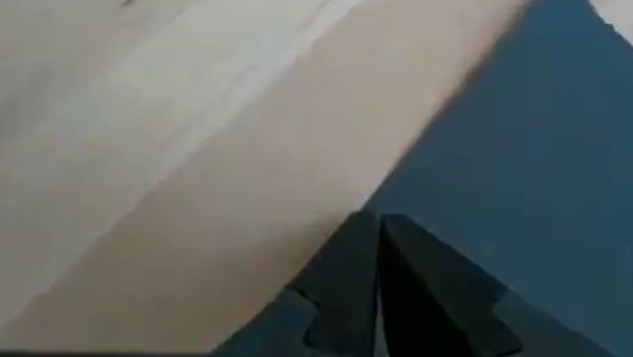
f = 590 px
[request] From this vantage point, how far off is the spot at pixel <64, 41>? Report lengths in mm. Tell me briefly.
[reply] The spot at pixel <64, 41> appears at a camera distance of 97 millimeters.
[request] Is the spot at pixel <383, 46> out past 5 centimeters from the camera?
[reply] yes
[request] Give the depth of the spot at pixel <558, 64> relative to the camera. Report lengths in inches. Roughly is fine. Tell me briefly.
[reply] Measured from the camera, the spot at pixel <558, 64> is 5 inches away.
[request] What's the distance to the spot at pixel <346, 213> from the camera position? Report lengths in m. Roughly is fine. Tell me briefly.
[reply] The range from the camera to the spot at pixel <346, 213> is 0.12 meters.
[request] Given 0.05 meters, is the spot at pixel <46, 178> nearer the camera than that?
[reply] no
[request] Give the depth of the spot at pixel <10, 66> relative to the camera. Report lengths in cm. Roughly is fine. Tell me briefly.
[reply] Measured from the camera, the spot at pixel <10, 66> is 9 centimeters away.
